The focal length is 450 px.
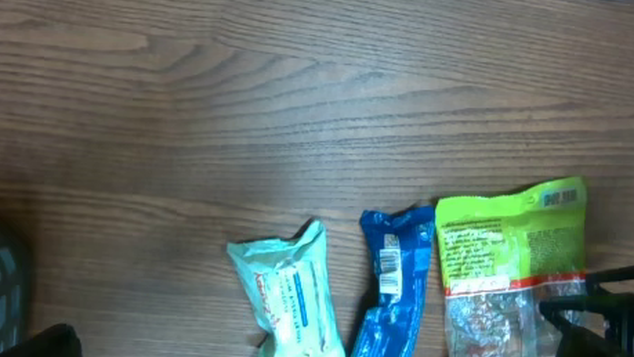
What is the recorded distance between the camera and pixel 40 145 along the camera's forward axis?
337 millimetres

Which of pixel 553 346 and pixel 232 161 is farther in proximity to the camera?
pixel 553 346

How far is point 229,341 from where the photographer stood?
375 millimetres

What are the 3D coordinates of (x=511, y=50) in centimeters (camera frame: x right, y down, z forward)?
(16.6, -10.9, 38.6)

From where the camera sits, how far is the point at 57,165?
1.116ft

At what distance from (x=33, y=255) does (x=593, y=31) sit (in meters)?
0.502

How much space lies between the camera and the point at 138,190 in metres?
0.351

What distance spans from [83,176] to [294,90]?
17.8 cm

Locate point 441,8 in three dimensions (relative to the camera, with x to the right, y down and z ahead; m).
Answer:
(0.102, -0.139, 0.374)

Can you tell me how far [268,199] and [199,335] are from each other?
12.8 centimetres

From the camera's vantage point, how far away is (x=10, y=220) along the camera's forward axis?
1.112 feet

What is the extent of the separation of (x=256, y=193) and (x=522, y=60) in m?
0.254

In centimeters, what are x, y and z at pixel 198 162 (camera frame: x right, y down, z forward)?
(-9.4, -1.3, 35.6)

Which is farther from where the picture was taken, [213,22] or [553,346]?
[553,346]

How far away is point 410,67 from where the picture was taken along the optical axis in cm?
37.5

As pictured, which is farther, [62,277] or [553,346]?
[553,346]

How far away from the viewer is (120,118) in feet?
1.129

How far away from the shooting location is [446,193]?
1.281 ft

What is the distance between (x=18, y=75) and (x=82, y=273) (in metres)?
0.157

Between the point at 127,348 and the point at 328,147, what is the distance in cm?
23.3

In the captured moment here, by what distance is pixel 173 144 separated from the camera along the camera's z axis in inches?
13.86
